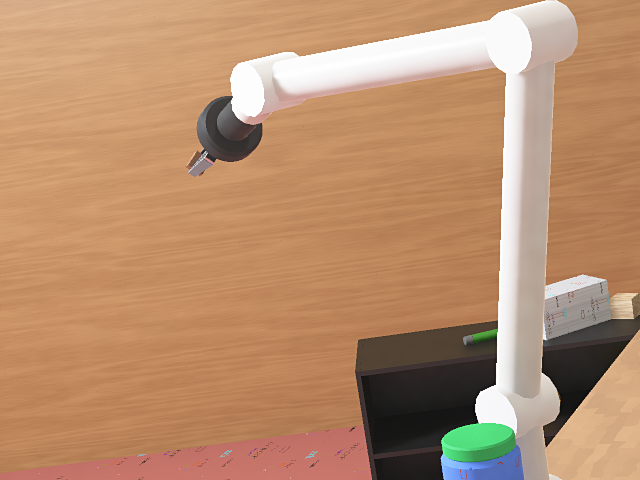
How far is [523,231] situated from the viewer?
5.446ft

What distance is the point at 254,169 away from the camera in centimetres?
464.3

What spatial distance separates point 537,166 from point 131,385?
3294 millimetres

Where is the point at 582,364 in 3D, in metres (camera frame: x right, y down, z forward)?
(0.465, 0.221, 2.943)

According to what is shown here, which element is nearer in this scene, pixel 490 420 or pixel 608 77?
pixel 490 420

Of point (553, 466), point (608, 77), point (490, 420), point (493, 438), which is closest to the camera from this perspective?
point (493, 438)

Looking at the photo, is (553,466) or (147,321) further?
(147,321)

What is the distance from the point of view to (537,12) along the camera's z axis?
5.197ft

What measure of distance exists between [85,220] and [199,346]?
0.485m

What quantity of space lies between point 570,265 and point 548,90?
3095mm

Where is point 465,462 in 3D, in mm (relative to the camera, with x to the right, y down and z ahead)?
(141, 216, 1615)

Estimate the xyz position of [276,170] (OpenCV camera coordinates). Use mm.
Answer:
(-121, -194, 4640)

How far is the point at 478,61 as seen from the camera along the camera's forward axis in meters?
1.634

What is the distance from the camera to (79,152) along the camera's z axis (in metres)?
4.656

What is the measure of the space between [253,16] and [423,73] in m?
2.909

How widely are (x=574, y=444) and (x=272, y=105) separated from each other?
0.548 m

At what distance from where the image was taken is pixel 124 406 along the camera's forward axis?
4.818m

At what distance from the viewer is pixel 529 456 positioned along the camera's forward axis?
5.736ft

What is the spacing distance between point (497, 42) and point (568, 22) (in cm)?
7.1

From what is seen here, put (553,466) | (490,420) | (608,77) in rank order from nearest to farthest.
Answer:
(490,420) < (553,466) < (608,77)

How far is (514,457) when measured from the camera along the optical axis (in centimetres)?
162.1

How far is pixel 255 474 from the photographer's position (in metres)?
4.537

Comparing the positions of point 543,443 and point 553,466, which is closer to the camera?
point 543,443
